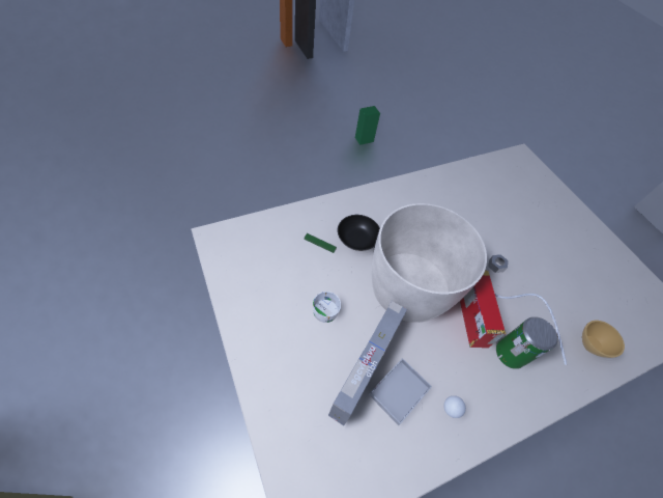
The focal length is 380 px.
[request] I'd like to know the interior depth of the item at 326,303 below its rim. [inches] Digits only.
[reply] 1.3
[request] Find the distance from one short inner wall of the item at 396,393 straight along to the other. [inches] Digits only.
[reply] 3.7
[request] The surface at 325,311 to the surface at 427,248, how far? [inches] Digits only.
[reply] 11.3
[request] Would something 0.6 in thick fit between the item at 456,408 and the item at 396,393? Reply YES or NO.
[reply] YES
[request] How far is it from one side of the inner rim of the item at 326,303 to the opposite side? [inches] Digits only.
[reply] 2.2
